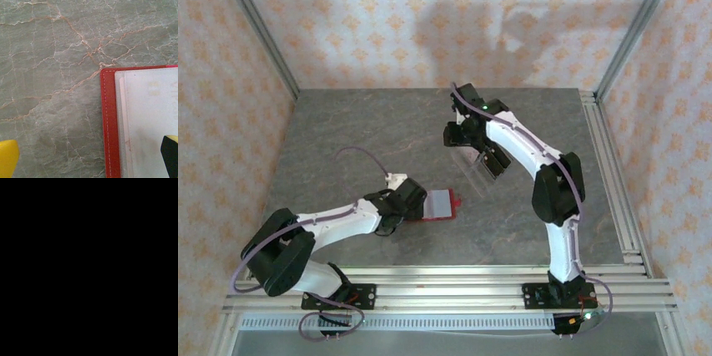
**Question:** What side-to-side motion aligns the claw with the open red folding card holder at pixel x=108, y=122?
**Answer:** right 17 mm

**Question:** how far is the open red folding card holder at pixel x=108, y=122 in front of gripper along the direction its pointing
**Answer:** 33 mm

